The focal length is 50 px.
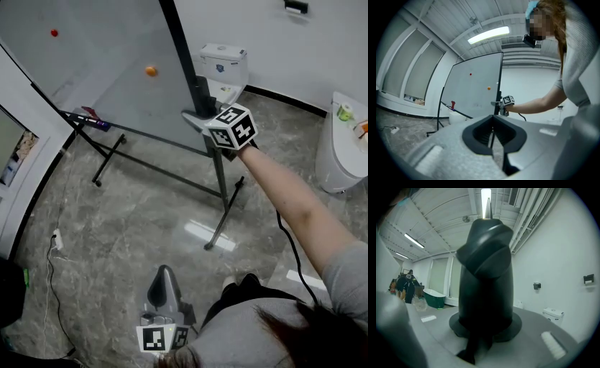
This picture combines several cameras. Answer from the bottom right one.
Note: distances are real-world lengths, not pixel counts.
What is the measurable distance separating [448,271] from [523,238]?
10.975ft

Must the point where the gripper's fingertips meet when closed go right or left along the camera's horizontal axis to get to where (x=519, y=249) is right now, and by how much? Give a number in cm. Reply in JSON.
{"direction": "right", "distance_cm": 125.3}

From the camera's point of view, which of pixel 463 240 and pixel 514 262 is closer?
pixel 463 240

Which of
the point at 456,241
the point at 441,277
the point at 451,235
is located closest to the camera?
the point at 451,235

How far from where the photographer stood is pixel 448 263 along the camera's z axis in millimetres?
2219

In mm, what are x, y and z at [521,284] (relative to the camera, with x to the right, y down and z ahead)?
(1205, 288, 1668)

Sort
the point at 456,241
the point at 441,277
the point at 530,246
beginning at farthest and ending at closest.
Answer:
1. the point at 441,277
2. the point at 456,241
3. the point at 530,246

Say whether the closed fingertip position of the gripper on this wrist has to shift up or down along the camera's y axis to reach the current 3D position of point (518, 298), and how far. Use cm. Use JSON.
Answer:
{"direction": "down", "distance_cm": 77.9}

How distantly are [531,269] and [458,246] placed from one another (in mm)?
3052

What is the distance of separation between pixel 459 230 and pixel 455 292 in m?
2.50

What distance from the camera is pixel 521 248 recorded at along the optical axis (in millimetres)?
1625

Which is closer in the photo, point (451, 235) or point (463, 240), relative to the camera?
point (451, 235)

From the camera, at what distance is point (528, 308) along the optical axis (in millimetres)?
1180

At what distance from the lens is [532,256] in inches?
45.37

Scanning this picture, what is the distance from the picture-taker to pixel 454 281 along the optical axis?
2214mm

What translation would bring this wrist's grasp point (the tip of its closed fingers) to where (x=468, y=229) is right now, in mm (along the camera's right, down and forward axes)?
(-624, -1615, 1209)

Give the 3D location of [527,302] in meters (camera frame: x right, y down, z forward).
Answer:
(1.197, 0.776, 1.277)

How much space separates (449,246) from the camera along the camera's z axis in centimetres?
200.1

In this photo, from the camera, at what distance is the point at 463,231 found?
1398 millimetres

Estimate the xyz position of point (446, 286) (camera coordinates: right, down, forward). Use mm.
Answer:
(-1888, 435, 2025)

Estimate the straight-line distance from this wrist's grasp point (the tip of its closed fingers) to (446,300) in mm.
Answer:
2734

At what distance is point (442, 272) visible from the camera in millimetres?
2189

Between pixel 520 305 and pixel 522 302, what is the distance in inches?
13.85

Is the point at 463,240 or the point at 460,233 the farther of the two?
the point at 463,240

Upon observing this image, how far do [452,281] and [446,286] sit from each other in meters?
0.34

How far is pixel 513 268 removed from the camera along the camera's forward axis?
7.510 feet
